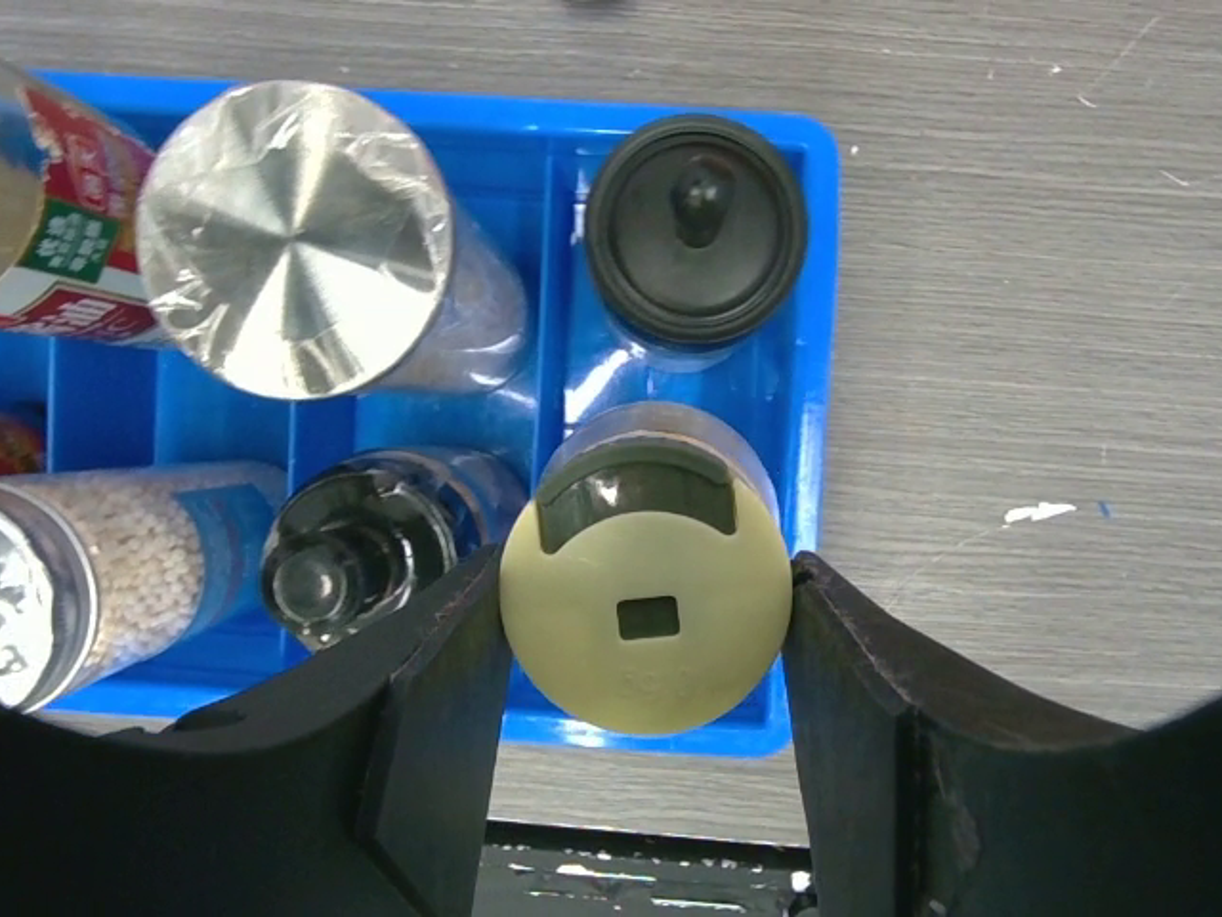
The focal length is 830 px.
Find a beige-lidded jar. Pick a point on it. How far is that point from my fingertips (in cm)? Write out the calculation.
Where the fingertips would meet: pixel (643, 569), depth ~ 14.9 cm
Beige-lidded jar: pixel (644, 558), depth ~ 12.8 cm
Ahead = object depth - fingertip depth = 12.8 - 14.9 = -2.1 cm
Right of the fingertips ~ 0.1 cm
Down from the fingertips ~ -0.4 cm
Straight-line distance = sqrt(ahead**2 + right**2 + down**2) = sqrt((-2.1)**2 + 0.1**2 + (-0.4)**2) = 2.1 cm
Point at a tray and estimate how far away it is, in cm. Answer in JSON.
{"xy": [138, 411], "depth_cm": 32.1}
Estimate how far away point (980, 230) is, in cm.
33.5
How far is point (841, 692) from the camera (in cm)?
10.1
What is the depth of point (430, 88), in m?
0.331
